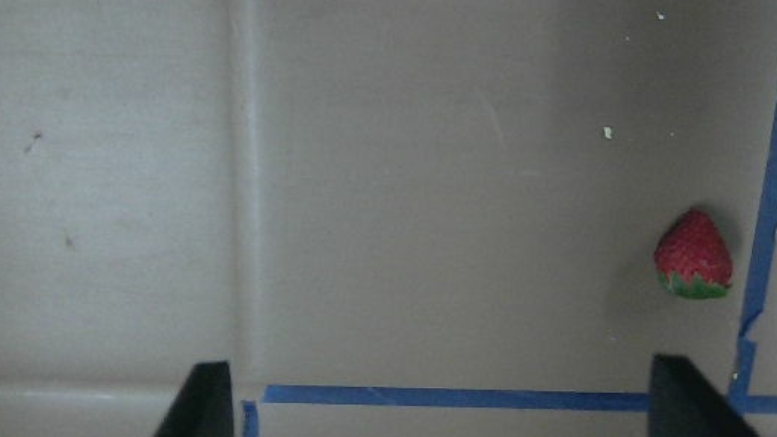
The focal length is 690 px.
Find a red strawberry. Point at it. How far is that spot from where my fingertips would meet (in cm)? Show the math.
Where the fingertips would meet: at (436, 375), depth ≈ 16.0 cm
Red strawberry: at (693, 259), depth ≈ 27.8 cm
Forward = object depth − fingertip depth = 27.8 − 16.0 = 11.8 cm
Right of the fingertips ≈ 11.3 cm
Down from the fingertips ≈ -0.5 cm
Total distance = √(forward² + right² + down²) = √(11.8² + 11.3² + (-0.5)²) = 16.3 cm
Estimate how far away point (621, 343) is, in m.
0.315
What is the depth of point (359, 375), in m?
0.322
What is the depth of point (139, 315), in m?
0.316
